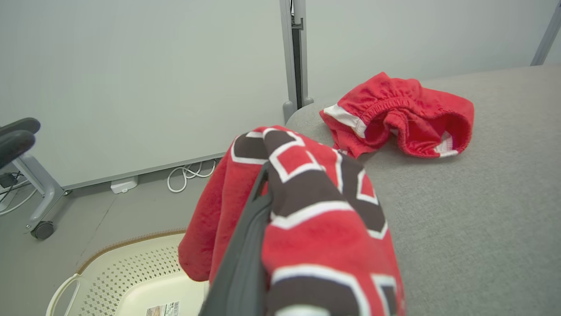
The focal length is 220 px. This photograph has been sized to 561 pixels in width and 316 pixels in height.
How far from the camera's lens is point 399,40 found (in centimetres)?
73.4

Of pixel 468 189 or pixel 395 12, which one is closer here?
pixel 468 189

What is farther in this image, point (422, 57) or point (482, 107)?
point (422, 57)

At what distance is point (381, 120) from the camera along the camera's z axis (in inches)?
10.78

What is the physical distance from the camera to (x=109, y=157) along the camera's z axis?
2.541ft

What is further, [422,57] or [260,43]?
[422,57]

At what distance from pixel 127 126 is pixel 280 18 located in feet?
2.011

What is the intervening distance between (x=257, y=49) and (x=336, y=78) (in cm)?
30.1

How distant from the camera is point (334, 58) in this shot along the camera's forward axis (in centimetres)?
73.5

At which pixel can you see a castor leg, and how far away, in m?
(41, 227), 0.687 m

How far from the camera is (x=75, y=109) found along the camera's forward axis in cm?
65.8

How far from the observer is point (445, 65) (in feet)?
2.687

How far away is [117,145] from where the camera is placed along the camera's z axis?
0.755 m

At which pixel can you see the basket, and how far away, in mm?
[129,274], 509 mm

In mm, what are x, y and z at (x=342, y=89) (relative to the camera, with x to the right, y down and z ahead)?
(230, -258, 807)

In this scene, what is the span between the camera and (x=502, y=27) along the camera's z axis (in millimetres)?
760

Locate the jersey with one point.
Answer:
(316, 212)

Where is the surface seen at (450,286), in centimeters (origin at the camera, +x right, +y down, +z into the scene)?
(14.2, 10.8, 17.5)

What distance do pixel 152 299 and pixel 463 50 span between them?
1292mm

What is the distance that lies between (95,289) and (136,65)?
1.944 feet
